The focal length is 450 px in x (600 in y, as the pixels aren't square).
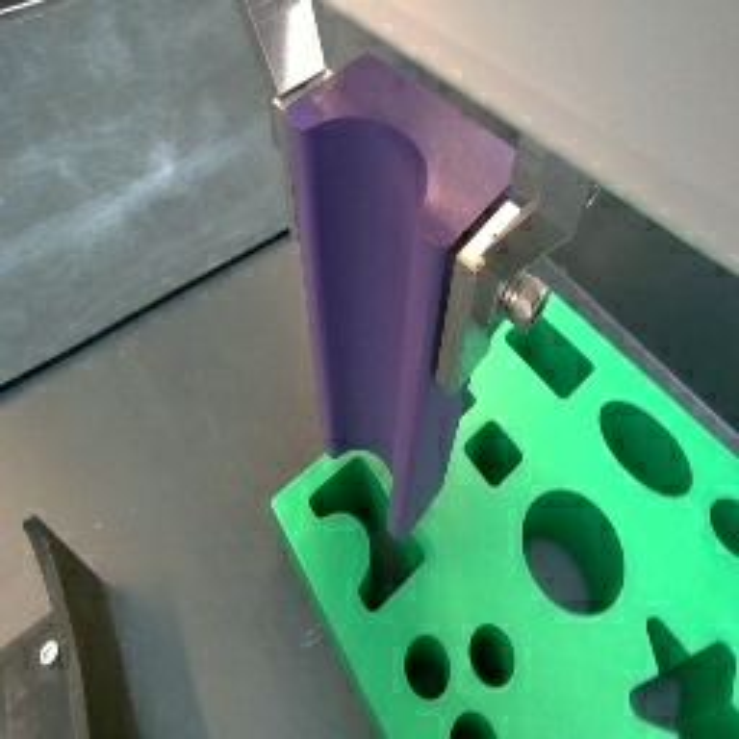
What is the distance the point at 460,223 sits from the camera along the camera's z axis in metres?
0.105

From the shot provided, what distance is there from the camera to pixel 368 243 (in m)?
0.148

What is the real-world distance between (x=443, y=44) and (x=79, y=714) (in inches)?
9.79

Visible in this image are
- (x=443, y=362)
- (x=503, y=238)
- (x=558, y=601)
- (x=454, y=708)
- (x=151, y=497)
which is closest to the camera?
(x=503, y=238)

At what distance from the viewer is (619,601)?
0.225m

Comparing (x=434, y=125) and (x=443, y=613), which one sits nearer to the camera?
(x=434, y=125)

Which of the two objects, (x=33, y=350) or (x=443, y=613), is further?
(x=33, y=350)

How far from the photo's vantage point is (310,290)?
0.537ft

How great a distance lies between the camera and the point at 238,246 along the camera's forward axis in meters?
0.430

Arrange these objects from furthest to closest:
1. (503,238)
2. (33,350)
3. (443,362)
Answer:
(33,350) > (443,362) > (503,238)

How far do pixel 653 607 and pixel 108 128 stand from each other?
0.477 m

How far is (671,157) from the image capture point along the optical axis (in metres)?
0.064

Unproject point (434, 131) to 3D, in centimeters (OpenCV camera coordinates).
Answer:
(1.9, -4.7, 11.9)

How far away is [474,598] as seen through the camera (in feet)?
0.751

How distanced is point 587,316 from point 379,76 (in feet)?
1.038

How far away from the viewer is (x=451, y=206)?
108 millimetres

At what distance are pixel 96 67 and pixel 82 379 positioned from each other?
0.205 m

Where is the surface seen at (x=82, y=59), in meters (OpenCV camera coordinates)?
(-0.241, -0.201, 0.385)

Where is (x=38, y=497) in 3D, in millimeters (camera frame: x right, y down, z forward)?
(-232, 70, 321)

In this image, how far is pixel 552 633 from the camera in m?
0.219

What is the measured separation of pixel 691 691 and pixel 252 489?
0.272 meters

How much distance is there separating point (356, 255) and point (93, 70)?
1.215ft

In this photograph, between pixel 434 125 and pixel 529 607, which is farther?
pixel 529 607
